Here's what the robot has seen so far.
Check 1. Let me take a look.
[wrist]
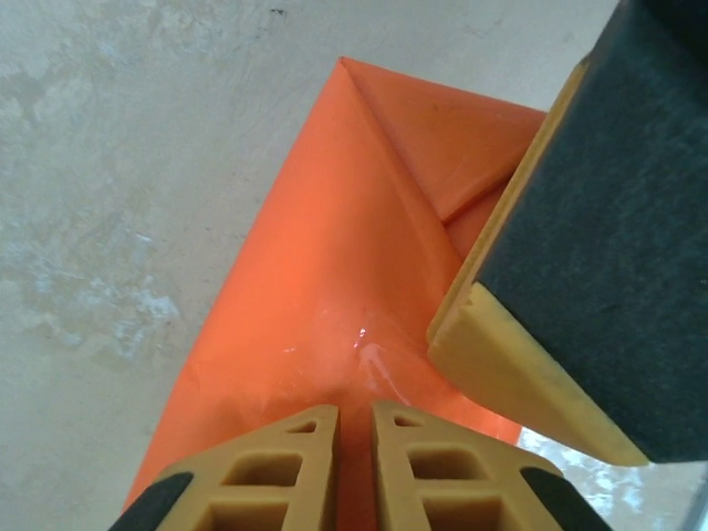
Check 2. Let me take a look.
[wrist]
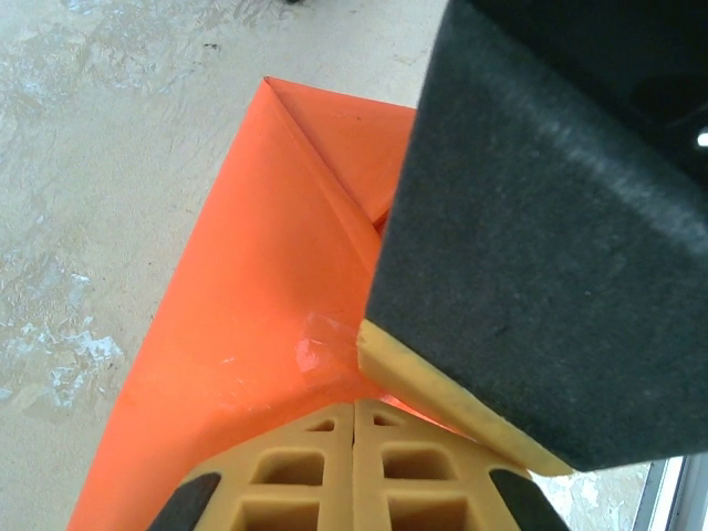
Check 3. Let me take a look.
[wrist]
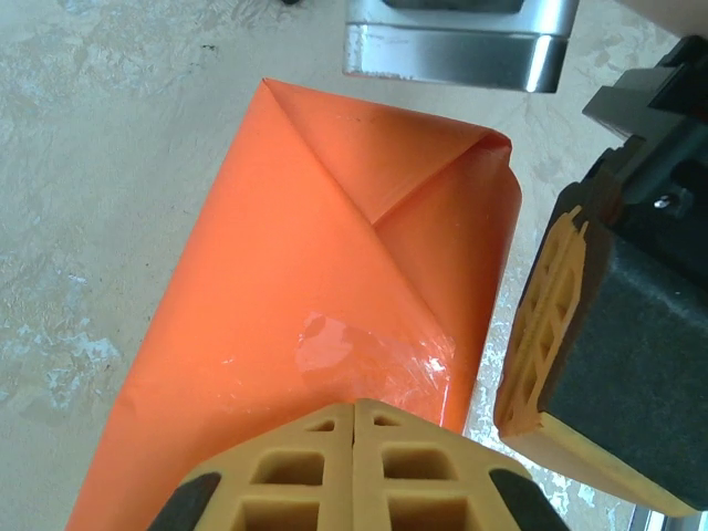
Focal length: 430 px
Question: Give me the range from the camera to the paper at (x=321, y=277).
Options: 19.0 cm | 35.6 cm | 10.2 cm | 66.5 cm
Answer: 10.2 cm

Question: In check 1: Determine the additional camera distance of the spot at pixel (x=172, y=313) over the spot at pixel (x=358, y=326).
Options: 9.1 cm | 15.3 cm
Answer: 15.3 cm

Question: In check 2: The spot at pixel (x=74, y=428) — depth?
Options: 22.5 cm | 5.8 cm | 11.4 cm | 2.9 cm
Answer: 22.5 cm

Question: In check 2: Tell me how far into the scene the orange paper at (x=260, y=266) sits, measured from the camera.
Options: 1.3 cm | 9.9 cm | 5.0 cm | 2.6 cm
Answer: 9.9 cm

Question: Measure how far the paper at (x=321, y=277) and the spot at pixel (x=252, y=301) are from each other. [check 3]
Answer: 1.7 cm

